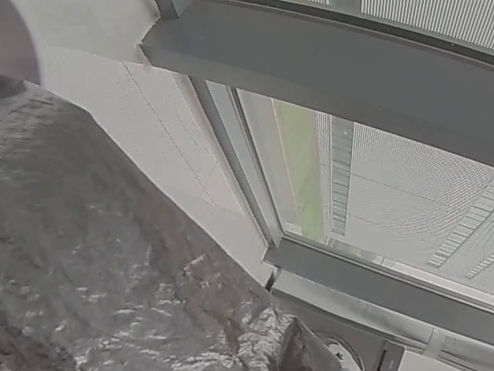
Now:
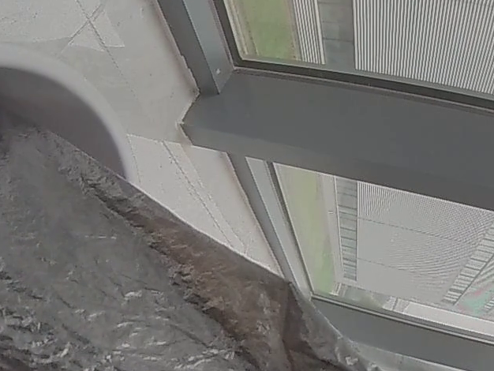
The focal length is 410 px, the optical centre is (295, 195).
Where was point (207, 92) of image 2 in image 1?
[168, 16]
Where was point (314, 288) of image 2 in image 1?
[284, 224]
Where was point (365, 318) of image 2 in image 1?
[333, 262]
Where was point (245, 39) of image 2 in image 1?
out of view
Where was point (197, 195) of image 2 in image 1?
[158, 116]
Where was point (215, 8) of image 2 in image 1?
out of view
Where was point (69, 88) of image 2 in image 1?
out of view
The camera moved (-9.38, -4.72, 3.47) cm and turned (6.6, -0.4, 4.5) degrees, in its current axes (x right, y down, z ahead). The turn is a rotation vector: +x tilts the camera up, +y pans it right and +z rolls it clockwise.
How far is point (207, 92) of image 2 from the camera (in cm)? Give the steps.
Match in image 1: (168, 16)
Lens distortion: too large to triangulate
Depth ≈ 69.2 cm
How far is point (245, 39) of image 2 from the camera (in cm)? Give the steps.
Match in image 1: out of view, so can't triangulate
Depth ≈ 67.1 cm
